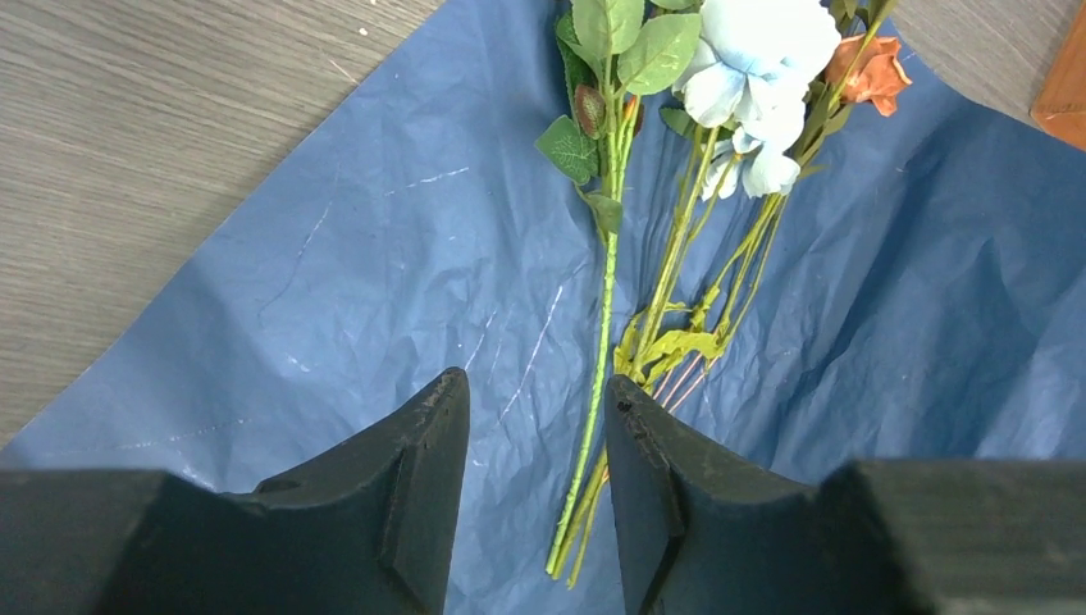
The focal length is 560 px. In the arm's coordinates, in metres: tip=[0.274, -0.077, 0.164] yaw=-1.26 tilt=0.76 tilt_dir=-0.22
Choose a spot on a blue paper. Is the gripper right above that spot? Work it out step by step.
Blue paper: at (401, 263)
Going straight down, the gripper lands at: (410, 283)
Gap right in the picture ≈ -0.004 m
Gap up in the picture ≈ 0.011 m
Picture right, in the arm's axes = (cos(yaw), sin(yaw)) = (cos(-1.26), sin(-1.26)) = (0.306, -0.952)
Picture up, in the arm's axes = (-sin(yaw), cos(yaw)) = (0.952, 0.306)
Move = gap right * picture right + gap up * picture up = -0.004 * (0.306, -0.952) + 0.011 * (0.952, 0.306) = (0.009, 0.007) m
Goal = tip + move = (0.274, -0.077) + (0.009, 0.007) = (0.283, -0.070) m
Distance to move = sqrt(0.009^2 + 0.007^2) = 0.011 m
Lined up (within 0.02 m)? 0.011 < 0.02, so yes
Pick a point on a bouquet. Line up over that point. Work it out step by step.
Bouquet: at (767, 67)
Going straight down, the gripper lands at: (410, 283)
Gap right in the picture ≈ 0.157 m
Gap up in the picture ≈ 0.103 m
Picture right, in the arm's axes = (cos(yaw), sin(yaw)) = (cos(-1.26), sin(-1.26)) = (0.306, -0.952)
Picture up, in the arm's axes = (-sin(yaw), cos(yaw)) = (0.952, 0.306)
Move = gap right * picture right + gap up * picture up = 0.157 * (0.306, -0.952) + 0.103 * (0.952, 0.306) = (0.146, -0.118) m
Goal = tip + move = (0.274, -0.077) + (0.146, -0.118) = (0.420, -0.195) m
Distance to move = sqrt(0.146^2 + (-0.118)^2) = 0.188 m
Lined up to begin with (within 0.02 m)? 0.188 >= 0.02, so no
